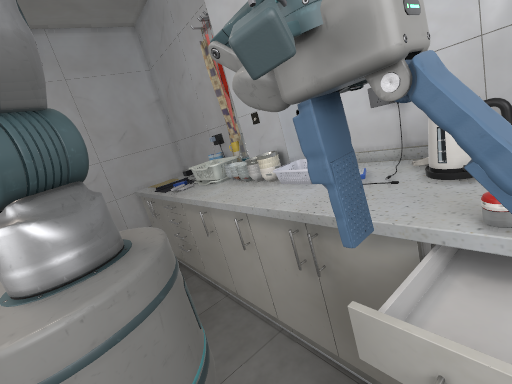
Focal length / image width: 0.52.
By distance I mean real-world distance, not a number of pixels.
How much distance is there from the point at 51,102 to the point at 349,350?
9.803 ft

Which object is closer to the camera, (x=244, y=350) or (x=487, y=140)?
(x=487, y=140)

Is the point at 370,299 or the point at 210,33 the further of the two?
the point at 210,33

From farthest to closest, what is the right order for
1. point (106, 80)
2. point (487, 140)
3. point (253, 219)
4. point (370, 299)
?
point (106, 80) > point (253, 219) > point (370, 299) > point (487, 140)

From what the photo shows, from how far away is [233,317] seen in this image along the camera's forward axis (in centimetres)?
177.7

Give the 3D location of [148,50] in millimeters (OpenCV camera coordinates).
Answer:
(-1105, -1454, 2796)

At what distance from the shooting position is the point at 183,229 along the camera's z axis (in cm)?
215.0

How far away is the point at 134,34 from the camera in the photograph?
285.7 centimetres

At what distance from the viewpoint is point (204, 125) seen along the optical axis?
245.4 centimetres

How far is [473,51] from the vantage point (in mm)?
892

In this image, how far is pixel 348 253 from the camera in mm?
867

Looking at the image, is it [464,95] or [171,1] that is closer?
[464,95]

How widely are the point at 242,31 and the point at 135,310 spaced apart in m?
0.32

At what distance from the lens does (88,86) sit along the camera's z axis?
262.9cm

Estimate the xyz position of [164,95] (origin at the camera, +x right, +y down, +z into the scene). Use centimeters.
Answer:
(-97.2, -102.5, 288.9)

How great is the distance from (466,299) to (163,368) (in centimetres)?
58.2

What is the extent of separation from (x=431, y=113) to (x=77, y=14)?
313.7cm

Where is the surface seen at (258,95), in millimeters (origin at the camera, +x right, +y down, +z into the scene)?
(2, -78, 219)

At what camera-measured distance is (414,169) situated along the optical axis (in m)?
1.01

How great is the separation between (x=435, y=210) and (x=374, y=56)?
662 mm

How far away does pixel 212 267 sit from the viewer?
1.94 metres

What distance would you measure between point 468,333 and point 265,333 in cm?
126.3

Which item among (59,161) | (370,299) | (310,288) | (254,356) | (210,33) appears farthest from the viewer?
(210,33)
